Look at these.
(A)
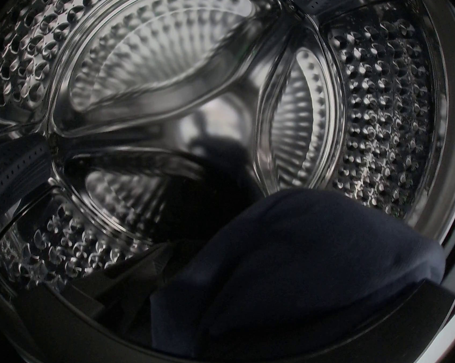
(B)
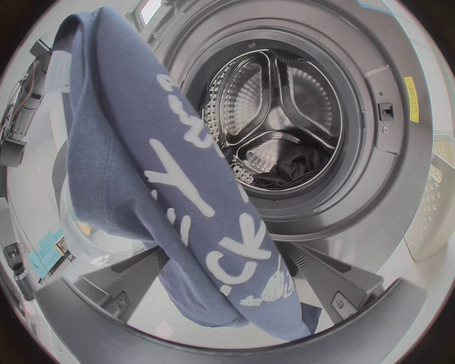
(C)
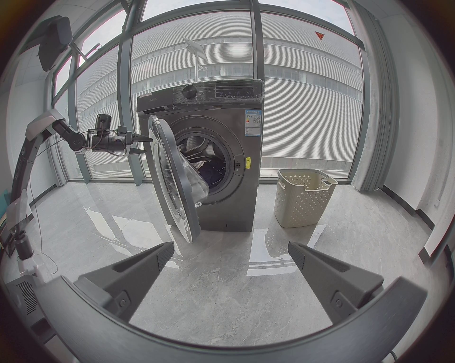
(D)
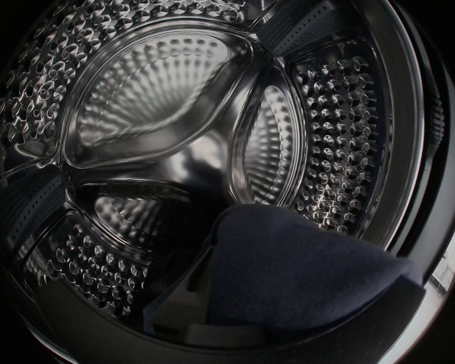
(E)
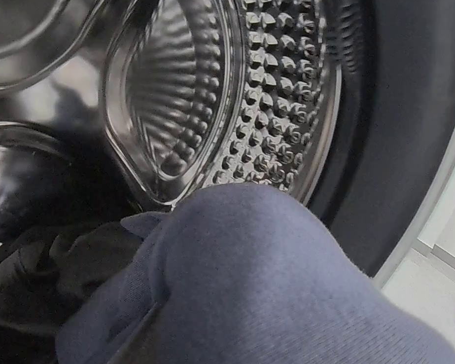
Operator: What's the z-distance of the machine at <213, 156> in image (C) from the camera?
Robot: 23.4 inches
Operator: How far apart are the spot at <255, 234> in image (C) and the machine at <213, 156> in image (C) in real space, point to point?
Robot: 22.0 inches
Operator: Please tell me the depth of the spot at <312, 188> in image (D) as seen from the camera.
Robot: 10.2 inches
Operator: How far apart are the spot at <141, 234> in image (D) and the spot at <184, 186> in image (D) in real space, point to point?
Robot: 6.1 inches
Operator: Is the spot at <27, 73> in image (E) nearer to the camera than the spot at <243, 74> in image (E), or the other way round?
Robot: the spot at <27, 73> in image (E)
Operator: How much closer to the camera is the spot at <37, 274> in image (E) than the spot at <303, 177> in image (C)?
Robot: 27.3 inches
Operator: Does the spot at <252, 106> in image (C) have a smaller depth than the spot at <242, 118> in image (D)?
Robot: no
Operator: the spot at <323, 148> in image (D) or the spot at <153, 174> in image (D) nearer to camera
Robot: the spot at <153, 174> in image (D)
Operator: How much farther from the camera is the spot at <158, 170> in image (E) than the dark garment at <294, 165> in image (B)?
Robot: 3.8 inches
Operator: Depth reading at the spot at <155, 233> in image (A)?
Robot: 8.7 inches
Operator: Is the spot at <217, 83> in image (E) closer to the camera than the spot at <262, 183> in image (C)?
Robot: yes
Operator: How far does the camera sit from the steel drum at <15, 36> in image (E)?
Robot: 6.5 inches
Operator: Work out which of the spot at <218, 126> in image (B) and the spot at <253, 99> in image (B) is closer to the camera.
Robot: the spot at <253, 99> in image (B)
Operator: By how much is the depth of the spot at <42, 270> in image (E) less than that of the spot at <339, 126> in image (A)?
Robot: 2.0 inches
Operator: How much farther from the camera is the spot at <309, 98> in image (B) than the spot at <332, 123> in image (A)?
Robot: 2.9 inches
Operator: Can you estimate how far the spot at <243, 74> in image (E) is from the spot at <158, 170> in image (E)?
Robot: 7.7 inches
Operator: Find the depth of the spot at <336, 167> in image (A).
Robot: 9.6 inches
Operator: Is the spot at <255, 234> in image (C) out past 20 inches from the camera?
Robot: yes
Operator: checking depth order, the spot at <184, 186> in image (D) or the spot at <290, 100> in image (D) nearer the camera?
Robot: the spot at <184, 186> in image (D)
